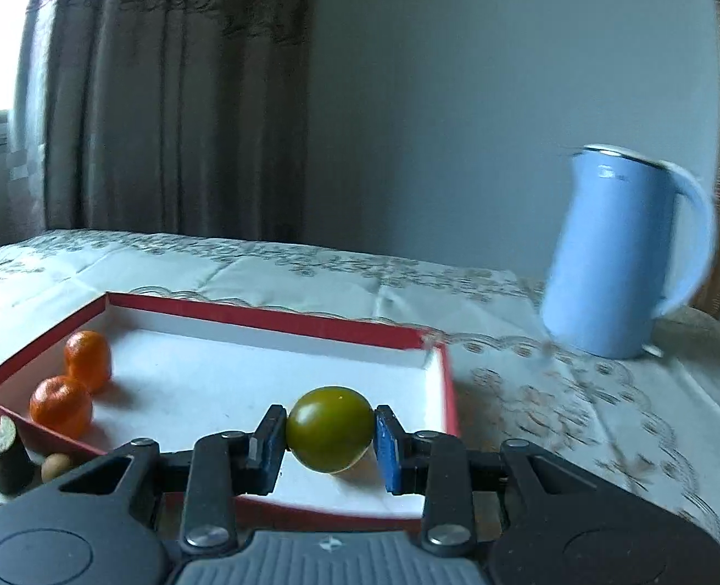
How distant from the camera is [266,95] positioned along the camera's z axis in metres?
1.129

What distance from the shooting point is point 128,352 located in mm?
309

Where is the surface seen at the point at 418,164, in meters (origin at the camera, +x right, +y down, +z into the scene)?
(0.171, -0.366, 1.134)

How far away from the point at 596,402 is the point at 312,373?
0.829ft

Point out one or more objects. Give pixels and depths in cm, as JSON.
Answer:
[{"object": "round green fruit", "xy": [329, 428], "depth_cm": 12.6}, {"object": "red tray", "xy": [278, 317], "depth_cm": 34.0}]

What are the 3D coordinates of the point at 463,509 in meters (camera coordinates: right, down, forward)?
(0.019, 0.037, 0.063)

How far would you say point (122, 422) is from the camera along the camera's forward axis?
231 mm

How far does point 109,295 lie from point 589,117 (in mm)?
1110

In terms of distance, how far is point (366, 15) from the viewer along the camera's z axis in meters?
1.082

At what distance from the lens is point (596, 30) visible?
823mm

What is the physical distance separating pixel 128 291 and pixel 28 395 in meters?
0.224

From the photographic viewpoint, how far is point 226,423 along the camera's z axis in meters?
0.250

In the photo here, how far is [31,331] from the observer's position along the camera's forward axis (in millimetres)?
316

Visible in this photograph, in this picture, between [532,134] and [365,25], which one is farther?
[365,25]

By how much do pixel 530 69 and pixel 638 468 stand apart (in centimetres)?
104.2

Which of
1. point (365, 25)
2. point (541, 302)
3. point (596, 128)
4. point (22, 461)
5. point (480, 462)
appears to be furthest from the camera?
point (365, 25)

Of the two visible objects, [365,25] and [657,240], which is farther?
[365,25]

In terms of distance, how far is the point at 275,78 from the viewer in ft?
3.818
